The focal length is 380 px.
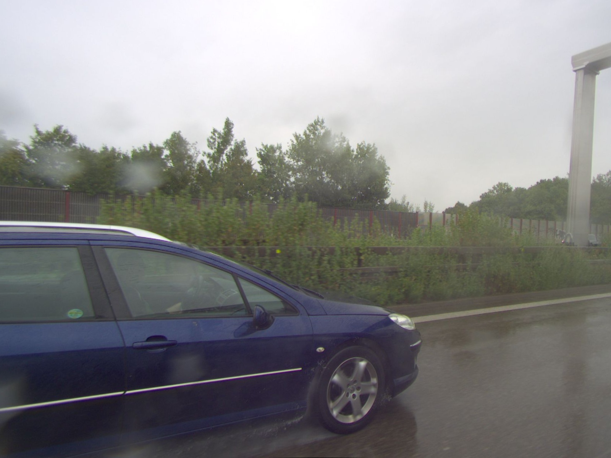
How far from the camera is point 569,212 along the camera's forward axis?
14.1 m

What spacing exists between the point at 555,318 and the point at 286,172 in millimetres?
26027

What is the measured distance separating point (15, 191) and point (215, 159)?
49.4 ft

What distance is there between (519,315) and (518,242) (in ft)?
7.96

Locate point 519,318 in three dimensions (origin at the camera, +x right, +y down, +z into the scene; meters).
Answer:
(5.56, 2.22, 9.52)

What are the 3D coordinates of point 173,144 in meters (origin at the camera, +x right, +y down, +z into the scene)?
(-9.90, -6.11, 28.91)

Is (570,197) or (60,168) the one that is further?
(60,168)

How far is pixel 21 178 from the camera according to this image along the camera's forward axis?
77.7 ft

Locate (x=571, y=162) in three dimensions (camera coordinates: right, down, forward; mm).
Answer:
(10309, -2478, 14185)

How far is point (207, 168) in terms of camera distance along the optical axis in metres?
32.0

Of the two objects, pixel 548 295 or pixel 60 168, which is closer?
pixel 548 295

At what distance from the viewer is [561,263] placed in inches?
423

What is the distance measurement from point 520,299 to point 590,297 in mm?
3357

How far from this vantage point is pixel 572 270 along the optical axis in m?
11.0

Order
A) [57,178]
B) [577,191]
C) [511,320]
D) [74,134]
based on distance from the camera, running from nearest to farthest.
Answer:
[511,320]
[577,191]
[57,178]
[74,134]

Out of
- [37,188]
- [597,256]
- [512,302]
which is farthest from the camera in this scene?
[37,188]

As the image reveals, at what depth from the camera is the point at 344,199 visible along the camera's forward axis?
35960 millimetres

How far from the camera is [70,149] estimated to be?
86.3 ft

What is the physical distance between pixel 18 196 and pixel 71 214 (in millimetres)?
2727

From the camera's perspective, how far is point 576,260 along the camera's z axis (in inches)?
448

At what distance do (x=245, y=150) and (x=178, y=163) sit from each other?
654cm

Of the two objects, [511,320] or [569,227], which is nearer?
[511,320]

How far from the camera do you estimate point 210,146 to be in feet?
110
